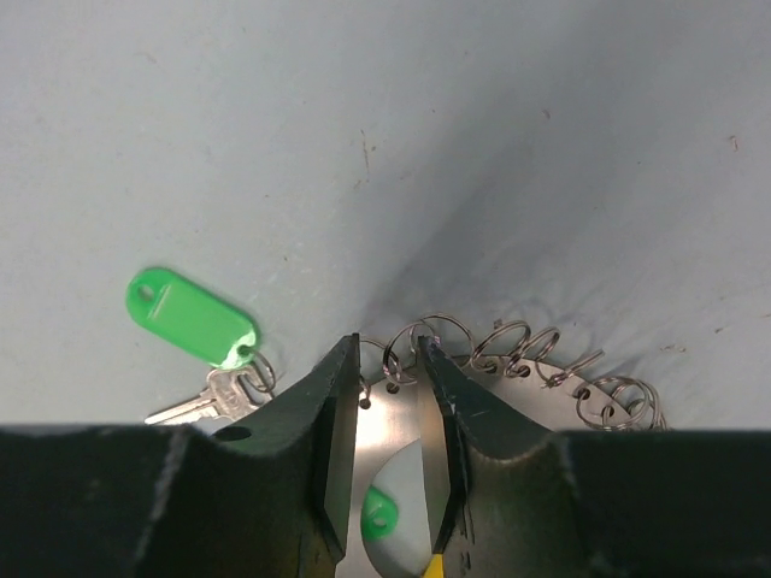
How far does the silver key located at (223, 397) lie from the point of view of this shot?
The z-distance from the camera to the silver key located at (223, 397) is 0.174 meters.
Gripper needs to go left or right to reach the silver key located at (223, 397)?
The side of the gripper that the silver key located at (223, 397) is on is the left.
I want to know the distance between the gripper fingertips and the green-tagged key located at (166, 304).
The distance separating the green-tagged key located at (166, 304) from the fingertips is 0.078 meters.
